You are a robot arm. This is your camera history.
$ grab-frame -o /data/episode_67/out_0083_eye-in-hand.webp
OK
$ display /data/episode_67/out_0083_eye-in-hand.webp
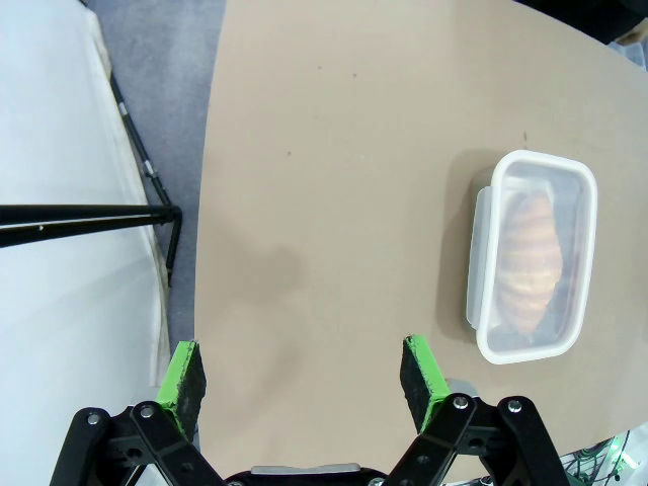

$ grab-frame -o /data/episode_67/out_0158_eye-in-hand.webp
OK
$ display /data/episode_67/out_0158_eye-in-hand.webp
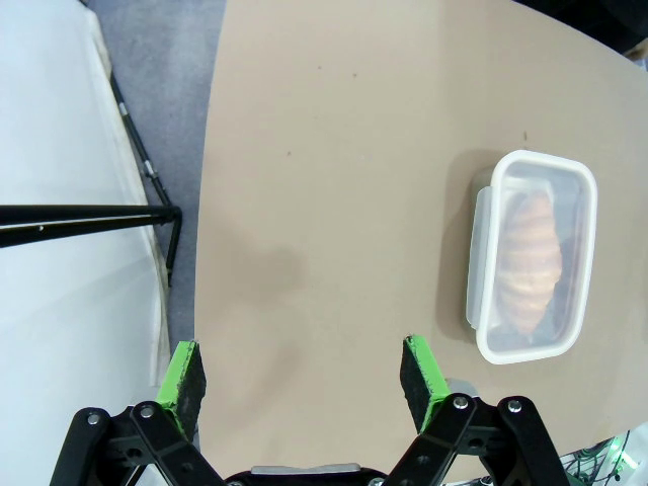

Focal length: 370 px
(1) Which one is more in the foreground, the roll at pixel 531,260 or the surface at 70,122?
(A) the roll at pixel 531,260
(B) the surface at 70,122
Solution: (A) the roll at pixel 531,260
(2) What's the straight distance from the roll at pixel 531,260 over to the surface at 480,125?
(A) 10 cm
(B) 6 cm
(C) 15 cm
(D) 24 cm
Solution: (C) 15 cm
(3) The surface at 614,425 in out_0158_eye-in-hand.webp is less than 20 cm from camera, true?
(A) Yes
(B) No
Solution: (B) No
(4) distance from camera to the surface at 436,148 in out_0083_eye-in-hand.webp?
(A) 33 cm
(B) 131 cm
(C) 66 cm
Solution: (A) 33 cm
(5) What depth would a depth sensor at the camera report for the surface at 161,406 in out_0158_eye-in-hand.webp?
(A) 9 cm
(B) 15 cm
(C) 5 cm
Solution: (A) 9 cm
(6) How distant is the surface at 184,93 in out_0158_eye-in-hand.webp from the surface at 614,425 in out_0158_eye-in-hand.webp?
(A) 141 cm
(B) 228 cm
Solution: (A) 141 cm
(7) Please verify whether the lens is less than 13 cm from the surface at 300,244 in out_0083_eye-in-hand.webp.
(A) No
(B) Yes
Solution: (A) No
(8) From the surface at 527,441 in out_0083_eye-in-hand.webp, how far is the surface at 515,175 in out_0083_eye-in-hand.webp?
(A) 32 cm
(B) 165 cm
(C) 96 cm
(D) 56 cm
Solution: (A) 32 cm
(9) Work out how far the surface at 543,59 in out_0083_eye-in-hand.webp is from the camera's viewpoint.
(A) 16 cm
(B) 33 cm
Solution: (B) 33 cm
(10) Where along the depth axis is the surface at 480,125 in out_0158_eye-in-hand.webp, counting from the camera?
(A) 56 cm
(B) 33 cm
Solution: (B) 33 cm
